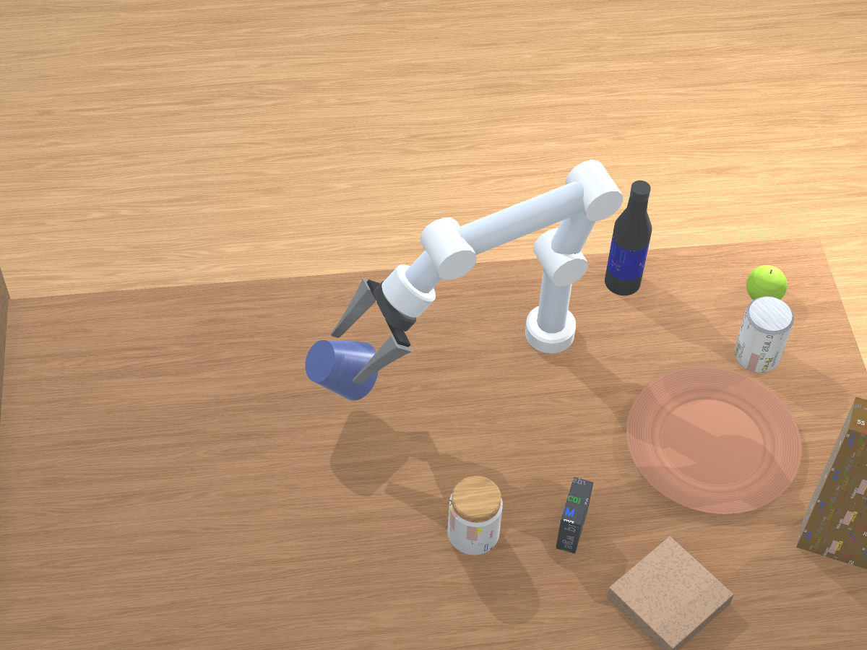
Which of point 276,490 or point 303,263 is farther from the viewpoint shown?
point 303,263

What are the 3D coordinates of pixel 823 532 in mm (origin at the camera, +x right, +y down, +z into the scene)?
(557, 297, 2148)

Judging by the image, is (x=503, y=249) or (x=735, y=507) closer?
(x=735, y=507)

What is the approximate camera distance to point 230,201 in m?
3.47

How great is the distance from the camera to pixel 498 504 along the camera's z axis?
2.11 meters

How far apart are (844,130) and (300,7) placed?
1406 millimetres

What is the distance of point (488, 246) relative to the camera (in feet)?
7.01

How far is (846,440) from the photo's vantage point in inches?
77.52

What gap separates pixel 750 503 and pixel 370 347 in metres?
0.61

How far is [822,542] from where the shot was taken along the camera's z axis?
7.108ft

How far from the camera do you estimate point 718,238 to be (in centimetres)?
343.8

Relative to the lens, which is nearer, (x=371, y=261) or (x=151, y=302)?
(x=151, y=302)

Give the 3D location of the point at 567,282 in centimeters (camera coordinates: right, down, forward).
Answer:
(20.2, -6.4, 227.0)

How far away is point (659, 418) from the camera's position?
2.32 metres

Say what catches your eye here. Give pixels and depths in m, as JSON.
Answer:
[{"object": "box", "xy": [670, 596], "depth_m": 2.114}, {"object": "bottle", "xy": [630, 243], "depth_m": 2.374}]

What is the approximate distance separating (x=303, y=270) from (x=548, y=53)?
92.2 centimetres

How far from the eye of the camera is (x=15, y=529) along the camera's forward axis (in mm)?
2191

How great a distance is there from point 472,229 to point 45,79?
6.329 ft
